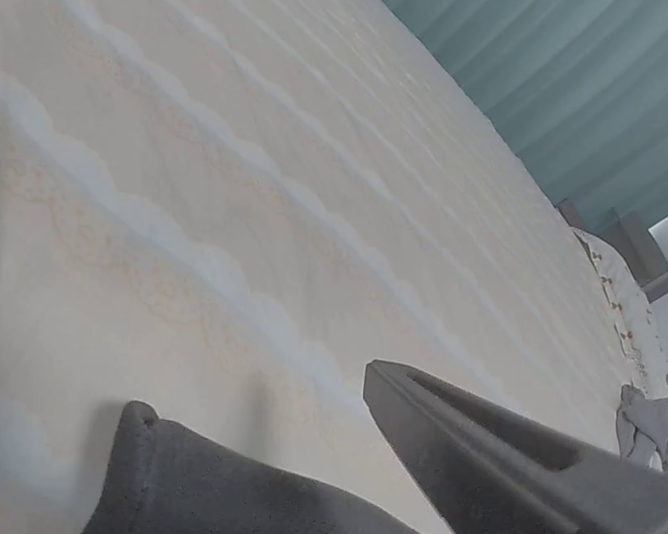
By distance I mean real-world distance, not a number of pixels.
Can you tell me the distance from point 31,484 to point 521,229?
0.69 m

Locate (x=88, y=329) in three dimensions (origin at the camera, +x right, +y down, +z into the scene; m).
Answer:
(-0.061, 0.019, 0.098)

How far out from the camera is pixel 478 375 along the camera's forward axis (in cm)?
28.7

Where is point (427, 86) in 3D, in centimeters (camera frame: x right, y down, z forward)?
(16.3, -27.8, 67.2)

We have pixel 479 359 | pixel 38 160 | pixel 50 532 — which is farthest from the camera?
pixel 479 359

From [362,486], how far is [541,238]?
0.73 m

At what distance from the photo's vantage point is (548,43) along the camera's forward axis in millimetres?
1367

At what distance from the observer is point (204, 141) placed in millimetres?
171

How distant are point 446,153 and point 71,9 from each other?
44.4 cm

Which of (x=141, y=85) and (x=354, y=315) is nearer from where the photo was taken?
(x=141, y=85)

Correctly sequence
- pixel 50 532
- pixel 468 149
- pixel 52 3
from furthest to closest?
1. pixel 468 149
2. pixel 52 3
3. pixel 50 532

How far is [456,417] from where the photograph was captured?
0.09 m

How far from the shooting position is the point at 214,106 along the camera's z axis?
0.620 feet

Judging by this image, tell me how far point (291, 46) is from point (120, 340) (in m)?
0.28

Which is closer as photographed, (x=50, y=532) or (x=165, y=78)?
(x=50, y=532)

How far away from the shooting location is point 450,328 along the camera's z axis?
279mm

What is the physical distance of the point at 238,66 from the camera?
0.746ft

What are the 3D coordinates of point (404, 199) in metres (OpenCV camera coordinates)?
(0.052, -0.047, 0.322)

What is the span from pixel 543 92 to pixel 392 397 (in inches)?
66.86

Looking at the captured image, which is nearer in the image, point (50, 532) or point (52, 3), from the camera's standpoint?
point (50, 532)

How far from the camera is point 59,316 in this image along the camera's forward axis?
0.09 meters

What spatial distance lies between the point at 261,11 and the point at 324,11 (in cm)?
17.7

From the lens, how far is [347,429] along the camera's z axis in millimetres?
167
